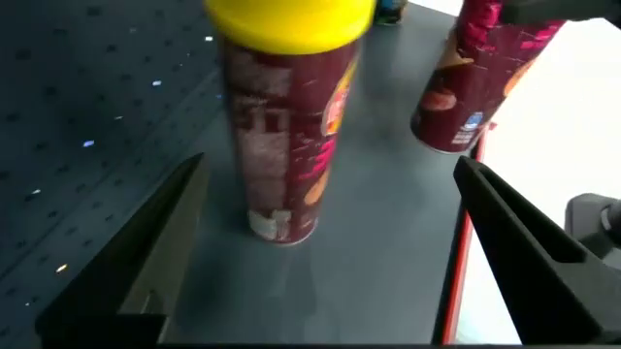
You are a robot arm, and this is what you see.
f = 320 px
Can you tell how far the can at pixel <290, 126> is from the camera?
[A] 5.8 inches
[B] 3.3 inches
[A]
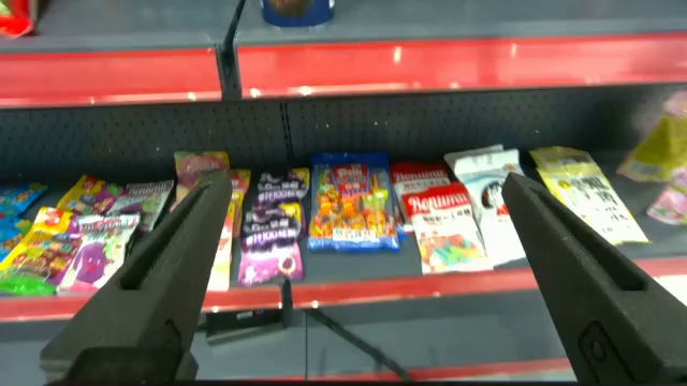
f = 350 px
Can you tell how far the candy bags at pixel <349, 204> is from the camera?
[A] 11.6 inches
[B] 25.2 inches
[B]
